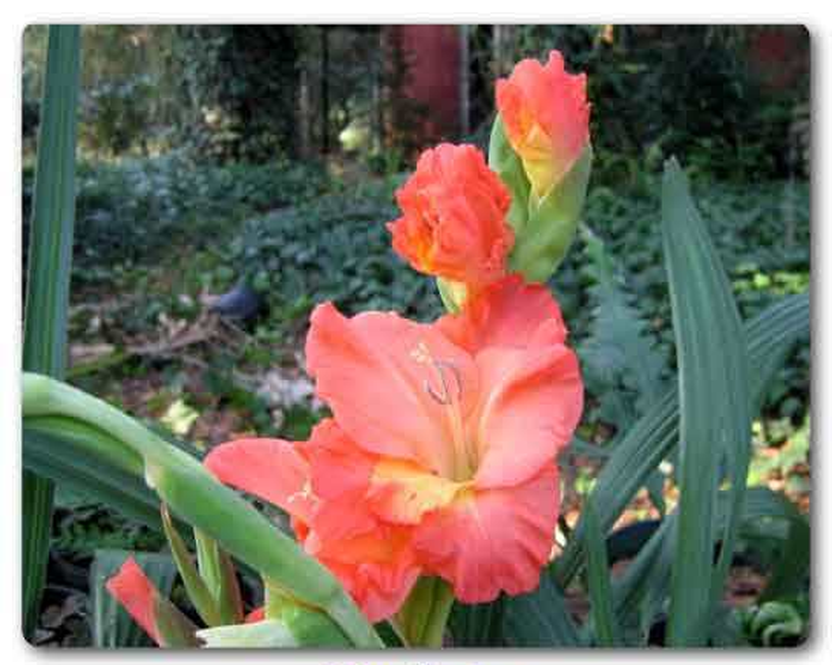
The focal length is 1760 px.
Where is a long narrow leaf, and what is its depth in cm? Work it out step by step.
Pixel: (51, 279)
Edges: (28, 633), (65, 26)
Size in pixels = sqrt((65 - 28)^2 + (633 - 26)^2) = 608 px
Actual size ≈ 24.8 cm
Depth = focal length * actual size / size in pixels = 1760 * 24.8 / 608 = 71.8 cm
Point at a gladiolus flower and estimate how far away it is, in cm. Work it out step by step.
Pixel: (426, 448)
Edges: (307, 546), (564, 337)
Size in pixels = sqrt((564 - 307)^2 + (546 - 337)^2) = 331 px
Actual size ≈ 11.0 cm
Depth = focal length * actual size / size in pixels = 1760 * 11.0 / 331 = 58.5 cm
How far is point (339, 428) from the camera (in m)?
0.58
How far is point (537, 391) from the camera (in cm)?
58.6
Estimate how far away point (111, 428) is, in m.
0.53
